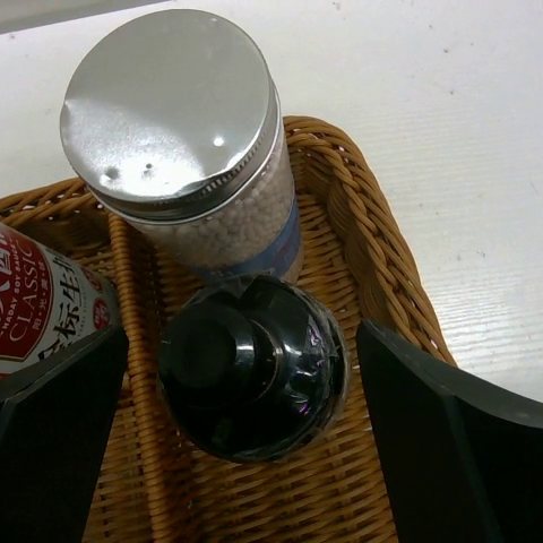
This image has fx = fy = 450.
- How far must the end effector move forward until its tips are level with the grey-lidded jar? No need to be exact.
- 0.02m
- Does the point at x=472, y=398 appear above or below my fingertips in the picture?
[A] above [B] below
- [B] below
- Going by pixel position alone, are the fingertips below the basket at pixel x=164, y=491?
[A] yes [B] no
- [B] no
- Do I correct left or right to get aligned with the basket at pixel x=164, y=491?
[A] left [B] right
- [A] left
